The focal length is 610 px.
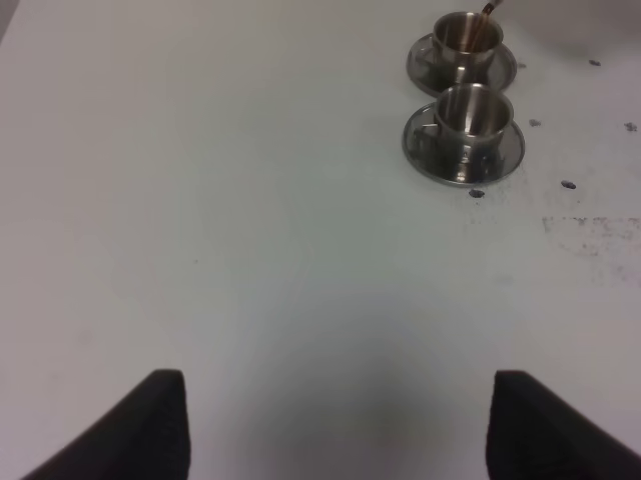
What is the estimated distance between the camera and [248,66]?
538 millimetres

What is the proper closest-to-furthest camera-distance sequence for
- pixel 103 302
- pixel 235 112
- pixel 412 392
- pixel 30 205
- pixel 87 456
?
pixel 87 456
pixel 412 392
pixel 103 302
pixel 30 205
pixel 235 112

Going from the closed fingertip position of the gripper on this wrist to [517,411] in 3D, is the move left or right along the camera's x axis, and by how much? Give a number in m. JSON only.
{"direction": "right", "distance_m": 0.028}

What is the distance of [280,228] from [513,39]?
29.8 cm

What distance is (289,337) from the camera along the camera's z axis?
38.5 centimetres

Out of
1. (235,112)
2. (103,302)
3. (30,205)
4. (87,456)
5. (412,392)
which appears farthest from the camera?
(235,112)

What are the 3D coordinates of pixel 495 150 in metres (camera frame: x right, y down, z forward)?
(0.127, -0.070, 0.457)

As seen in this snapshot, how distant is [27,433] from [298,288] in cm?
18.1

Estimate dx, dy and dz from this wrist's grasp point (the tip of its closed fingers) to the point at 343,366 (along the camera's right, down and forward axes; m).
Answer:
(0.007, 0.046, 0.250)

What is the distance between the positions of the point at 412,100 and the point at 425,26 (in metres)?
0.104

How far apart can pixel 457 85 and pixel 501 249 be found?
13.4cm

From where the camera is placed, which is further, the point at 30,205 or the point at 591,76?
the point at 591,76

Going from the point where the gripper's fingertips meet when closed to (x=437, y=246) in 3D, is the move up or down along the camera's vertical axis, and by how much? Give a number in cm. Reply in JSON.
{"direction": "up", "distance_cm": 2.8}

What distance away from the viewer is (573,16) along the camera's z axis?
0.580 m

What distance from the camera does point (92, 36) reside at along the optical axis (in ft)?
1.849

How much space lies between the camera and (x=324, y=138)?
19.19 inches

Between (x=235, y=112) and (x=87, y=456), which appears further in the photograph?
(x=235, y=112)

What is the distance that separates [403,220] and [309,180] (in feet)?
0.257

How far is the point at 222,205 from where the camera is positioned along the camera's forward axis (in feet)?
1.466

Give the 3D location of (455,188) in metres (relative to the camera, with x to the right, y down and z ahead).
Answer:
(0.097, -0.042, 0.457)

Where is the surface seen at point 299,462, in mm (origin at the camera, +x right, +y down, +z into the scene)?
(-15, 122, 341)

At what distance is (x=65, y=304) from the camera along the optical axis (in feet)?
1.310

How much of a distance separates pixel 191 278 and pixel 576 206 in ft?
0.917

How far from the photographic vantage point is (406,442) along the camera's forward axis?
1.139ft

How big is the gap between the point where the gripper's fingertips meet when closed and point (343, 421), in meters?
0.242

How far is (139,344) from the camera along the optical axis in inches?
15.06
